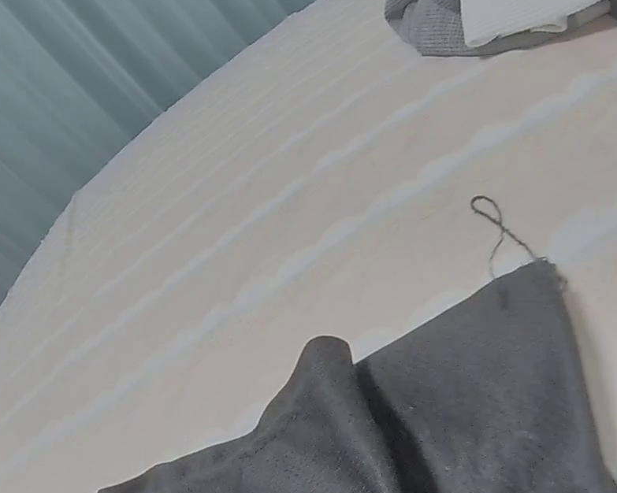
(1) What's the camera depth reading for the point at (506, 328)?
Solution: 9.8 centimetres.
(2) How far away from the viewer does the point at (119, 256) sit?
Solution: I'd estimate 43.9 centimetres.
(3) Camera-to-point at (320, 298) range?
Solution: Looks like 17.6 centimetres.
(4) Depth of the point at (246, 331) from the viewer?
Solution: Depth: 19.4 centimetres.
